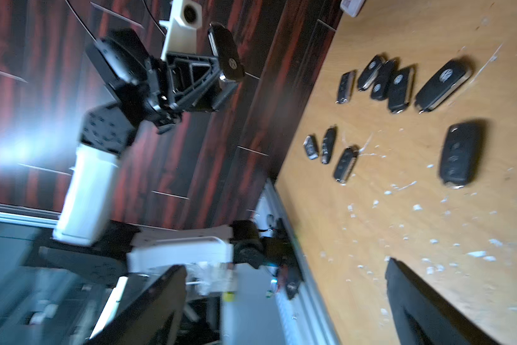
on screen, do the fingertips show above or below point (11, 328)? The fingertips appear above point (11, 328) in the photo.
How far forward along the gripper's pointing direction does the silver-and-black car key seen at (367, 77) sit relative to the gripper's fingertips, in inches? Roughly 14.7 inches ahead of the tips.
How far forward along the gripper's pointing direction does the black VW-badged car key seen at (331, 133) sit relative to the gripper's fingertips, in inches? Roughly 15.2 inches ahead of the tips.
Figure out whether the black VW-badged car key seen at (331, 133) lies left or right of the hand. Right, judging by the image.
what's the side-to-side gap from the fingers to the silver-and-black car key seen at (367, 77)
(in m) 0.164 metres right, more or less.
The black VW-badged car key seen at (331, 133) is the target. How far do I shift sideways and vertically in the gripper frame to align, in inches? Shift 4.3 inches right and 3.5 inches down.
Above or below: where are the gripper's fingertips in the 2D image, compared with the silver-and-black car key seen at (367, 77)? In the 2D image, the gripper's fingertips are below the silver-and-black car key seen at (367, 77).
